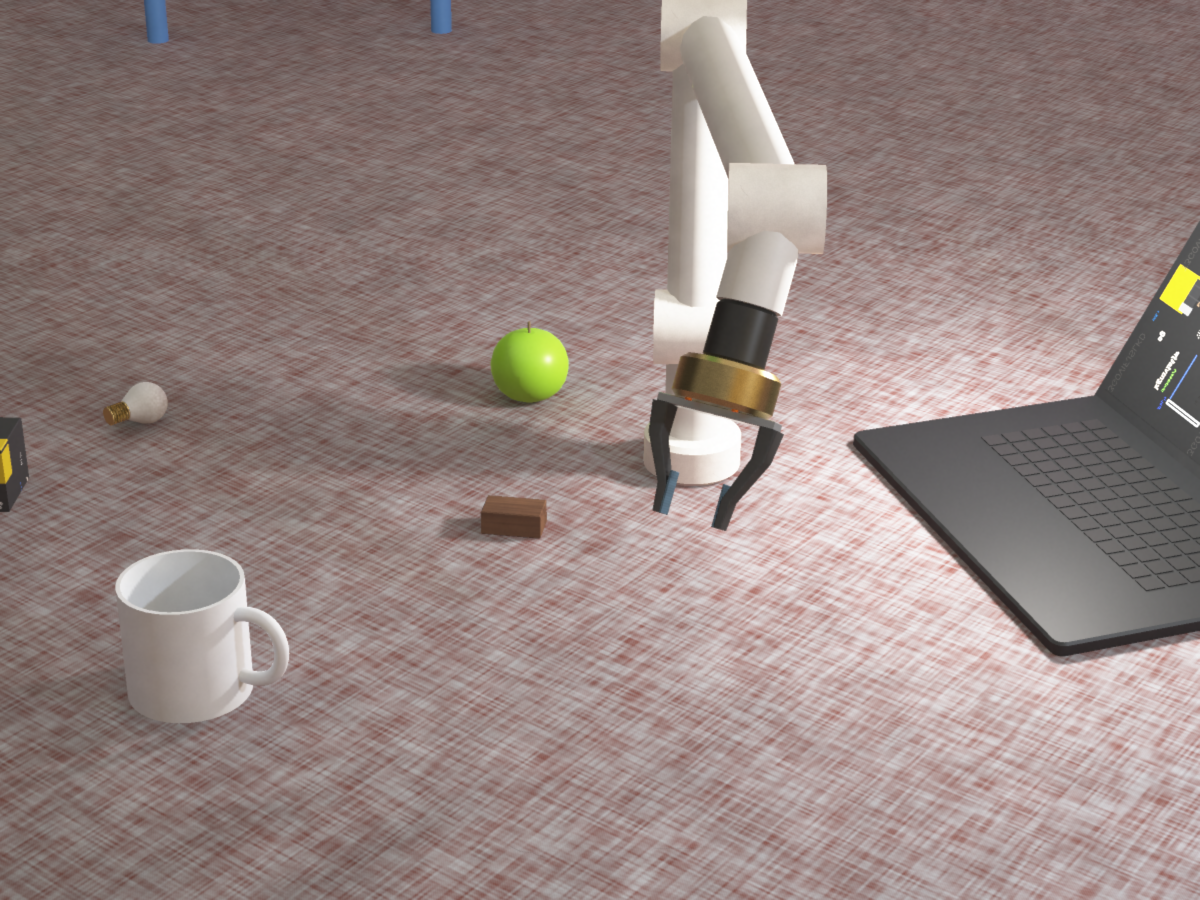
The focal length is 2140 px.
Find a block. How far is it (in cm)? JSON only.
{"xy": [513, 516], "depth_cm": 166.9}
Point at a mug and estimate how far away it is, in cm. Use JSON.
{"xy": [193, 644], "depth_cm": 142.2}
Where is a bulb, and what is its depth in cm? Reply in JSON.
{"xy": [138, 405], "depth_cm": 182.7}
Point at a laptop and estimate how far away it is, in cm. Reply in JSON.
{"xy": [1077, 488], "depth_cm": 172.5}
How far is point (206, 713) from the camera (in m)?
1.450
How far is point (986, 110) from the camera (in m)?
2.620
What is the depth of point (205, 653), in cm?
142.9
